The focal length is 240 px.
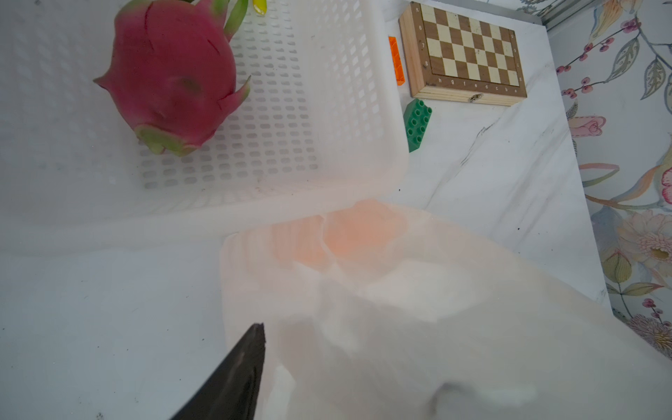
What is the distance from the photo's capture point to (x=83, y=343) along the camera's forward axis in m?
0.191

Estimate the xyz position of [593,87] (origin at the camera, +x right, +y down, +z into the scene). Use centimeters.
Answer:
(59.3, -24.7, 53.2)

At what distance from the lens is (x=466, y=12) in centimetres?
43.0

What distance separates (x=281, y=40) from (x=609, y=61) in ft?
2.314

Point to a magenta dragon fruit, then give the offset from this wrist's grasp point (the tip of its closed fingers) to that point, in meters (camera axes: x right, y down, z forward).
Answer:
(170, 72), offset (-0.107, -0.132, 0.062)

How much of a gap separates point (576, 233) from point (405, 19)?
52.4 centimetres

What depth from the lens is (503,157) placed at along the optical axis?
0.424m

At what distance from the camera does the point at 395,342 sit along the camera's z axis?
277 millimetres

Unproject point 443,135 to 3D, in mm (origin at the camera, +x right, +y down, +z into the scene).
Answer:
(175, -101, 373)

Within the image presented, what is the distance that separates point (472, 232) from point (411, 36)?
290 mm

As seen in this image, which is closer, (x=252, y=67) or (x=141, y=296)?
(x=141, y=296)

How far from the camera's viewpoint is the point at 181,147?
18.1 cm

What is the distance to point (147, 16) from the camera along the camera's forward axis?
6.02 inches

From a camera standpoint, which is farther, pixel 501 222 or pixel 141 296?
pixel 501 222

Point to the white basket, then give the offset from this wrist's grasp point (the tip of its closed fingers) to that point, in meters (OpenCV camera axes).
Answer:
[345,91], offset (0.014, -0.156, 0.142)

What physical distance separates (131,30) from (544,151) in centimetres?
64.7

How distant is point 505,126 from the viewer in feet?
1.433

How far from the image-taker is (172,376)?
21.0cm

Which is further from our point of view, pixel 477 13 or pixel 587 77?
pixel 587 77
